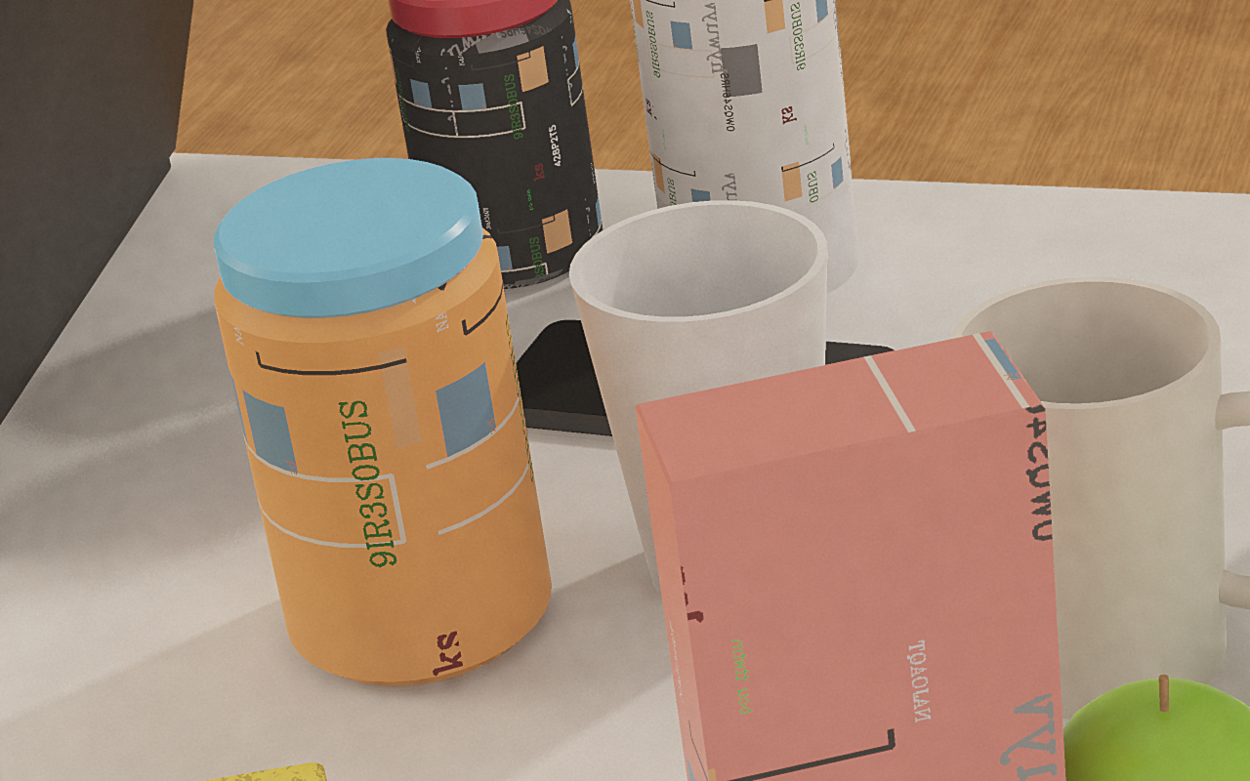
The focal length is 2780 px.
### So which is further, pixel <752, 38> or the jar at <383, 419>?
pixel <752, 38>

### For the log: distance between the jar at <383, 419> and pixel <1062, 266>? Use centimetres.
34.4

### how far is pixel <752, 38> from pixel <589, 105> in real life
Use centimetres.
210.9

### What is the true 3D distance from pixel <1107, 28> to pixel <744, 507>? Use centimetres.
256.2

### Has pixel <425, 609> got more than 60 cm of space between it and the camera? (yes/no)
yes

